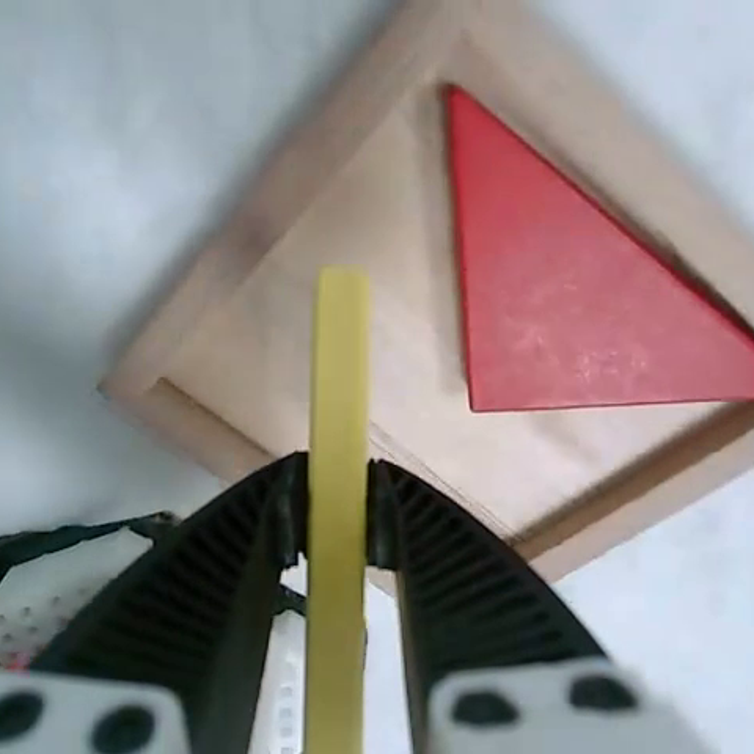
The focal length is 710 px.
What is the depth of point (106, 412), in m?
0.178
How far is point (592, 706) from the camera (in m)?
0.073
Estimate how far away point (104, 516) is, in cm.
19.9
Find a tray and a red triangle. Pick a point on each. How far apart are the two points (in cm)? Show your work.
Tray: at (384, 189), depth ≈ 14.0 cm
Red triangle: at (564, 297), depth ≈ 14.2 cm
Difference across the image ≈ 4.2 cm
Depth difference = 14.2 - 14.0 = 0.2 cm
Distance = √(difference across the image² + depth difference²) = √(4.2² + 0.2²) = 4.2 cm
